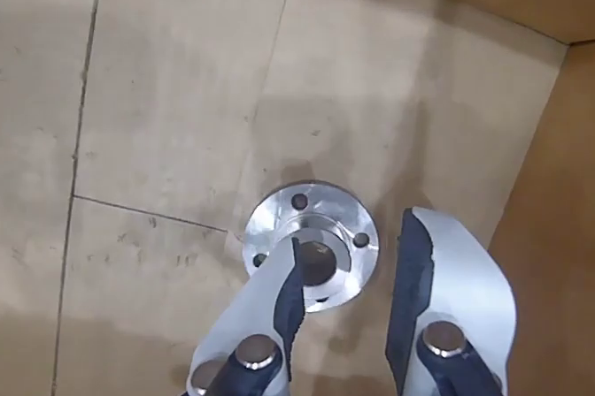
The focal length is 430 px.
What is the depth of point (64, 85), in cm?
15.0
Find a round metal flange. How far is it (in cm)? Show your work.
Pixel: (341, 209)
Edge pixels: (255, 208), (371, 275)
Span in pixels = √((371 - 255)² + (275 - 208)²) = 134 px
Physical span ≈ 5.5 cm
Depth = focal length × physical span / span in pixels = 430 × 5.5 / 134 = 17.6 cm
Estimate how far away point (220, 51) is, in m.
0.152
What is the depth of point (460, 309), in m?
0.098
